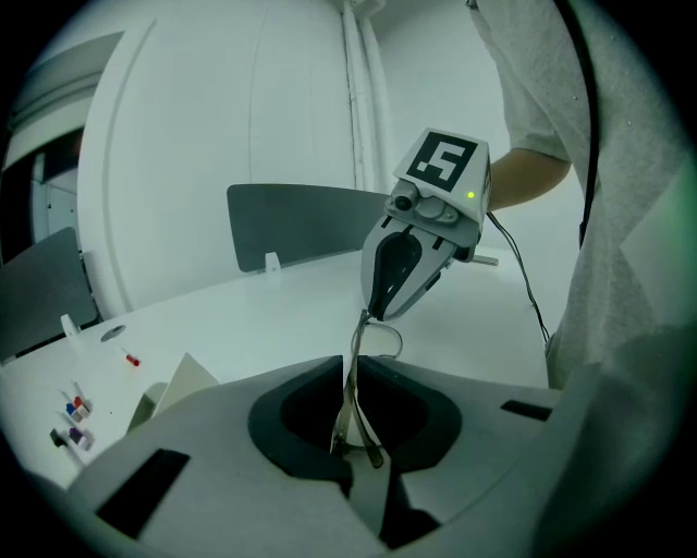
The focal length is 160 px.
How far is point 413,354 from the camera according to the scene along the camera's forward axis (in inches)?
6.11

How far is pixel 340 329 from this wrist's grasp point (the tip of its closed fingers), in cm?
9.7

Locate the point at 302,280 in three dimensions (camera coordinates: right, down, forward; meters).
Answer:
(-0.115, 0.010, 0.397)

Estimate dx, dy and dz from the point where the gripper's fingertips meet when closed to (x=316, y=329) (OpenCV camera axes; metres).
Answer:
(-0.050, 0.016, 0.097)

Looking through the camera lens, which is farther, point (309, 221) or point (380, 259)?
point (309, 221)

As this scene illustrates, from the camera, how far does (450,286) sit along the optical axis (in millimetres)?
309

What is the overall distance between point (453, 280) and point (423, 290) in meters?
0.247

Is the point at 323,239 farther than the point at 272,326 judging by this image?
Yes

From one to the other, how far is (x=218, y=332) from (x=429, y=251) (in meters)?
0.293

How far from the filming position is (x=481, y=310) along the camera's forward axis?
0.702 feet

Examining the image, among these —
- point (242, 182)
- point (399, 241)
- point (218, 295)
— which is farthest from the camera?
point (242, 182)

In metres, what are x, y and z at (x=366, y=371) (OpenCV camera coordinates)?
(0.010, 0.055, 0.088)

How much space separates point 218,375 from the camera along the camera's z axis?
12.8 centimetres

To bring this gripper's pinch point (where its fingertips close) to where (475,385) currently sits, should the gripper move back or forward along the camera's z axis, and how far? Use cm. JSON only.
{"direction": "back", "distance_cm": 6.1}

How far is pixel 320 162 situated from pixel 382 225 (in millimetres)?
655

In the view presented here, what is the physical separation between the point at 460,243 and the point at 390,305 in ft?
0.296

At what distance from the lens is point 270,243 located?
18.10 inches

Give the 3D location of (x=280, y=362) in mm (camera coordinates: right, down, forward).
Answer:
(-71, 89, 153)

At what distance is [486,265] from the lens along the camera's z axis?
1.451 feet

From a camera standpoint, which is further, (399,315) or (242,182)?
(242,182)

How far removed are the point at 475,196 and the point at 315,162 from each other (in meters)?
0.717

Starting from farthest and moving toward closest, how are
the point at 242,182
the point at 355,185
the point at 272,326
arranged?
the point at 355,185
the point at 242,182
the point at 272,326

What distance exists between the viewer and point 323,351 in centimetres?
16.8

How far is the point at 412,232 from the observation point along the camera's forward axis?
0.545 ft

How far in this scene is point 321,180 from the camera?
0.666 m

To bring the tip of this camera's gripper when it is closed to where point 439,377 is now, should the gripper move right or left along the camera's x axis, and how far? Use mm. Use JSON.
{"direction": "right", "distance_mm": 34}

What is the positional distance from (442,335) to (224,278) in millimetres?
613
